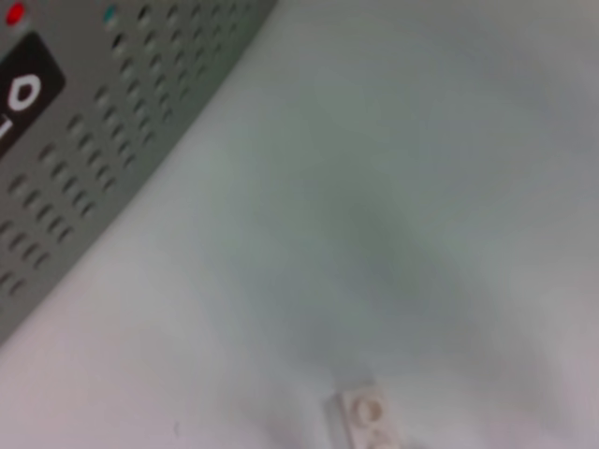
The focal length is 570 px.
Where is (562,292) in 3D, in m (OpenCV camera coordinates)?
(0.106, 0.025, 0.227)

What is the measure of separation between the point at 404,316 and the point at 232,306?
65 millimetres

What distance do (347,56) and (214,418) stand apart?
15.7 cm

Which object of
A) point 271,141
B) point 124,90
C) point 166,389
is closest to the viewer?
point 124,90

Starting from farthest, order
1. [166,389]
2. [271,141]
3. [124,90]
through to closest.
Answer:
[271,141]
[166,389]
[124,90]

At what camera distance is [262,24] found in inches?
9.44

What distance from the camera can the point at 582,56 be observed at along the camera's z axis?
26.1 centimetres

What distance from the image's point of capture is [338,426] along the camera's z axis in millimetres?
204

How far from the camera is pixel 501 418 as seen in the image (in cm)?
21.0

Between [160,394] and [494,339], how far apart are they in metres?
0.125

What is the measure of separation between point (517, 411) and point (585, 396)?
2.8 centimetres

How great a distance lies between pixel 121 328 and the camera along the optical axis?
0.673 feet

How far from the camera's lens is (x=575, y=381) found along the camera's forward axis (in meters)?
0.217

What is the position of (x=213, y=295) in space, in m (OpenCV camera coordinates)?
(-0.030, 0.025, 0.212)

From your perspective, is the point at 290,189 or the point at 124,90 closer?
the point at 124,90

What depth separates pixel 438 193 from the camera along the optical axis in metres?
0.233

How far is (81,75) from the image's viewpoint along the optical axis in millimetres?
132

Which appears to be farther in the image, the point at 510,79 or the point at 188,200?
the point at 510,79

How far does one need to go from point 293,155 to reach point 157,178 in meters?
0.054

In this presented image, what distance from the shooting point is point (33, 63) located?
0.115 m

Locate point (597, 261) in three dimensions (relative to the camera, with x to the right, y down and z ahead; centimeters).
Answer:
(12.2, 1.3, 23.2)

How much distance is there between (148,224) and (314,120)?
3.14 inches
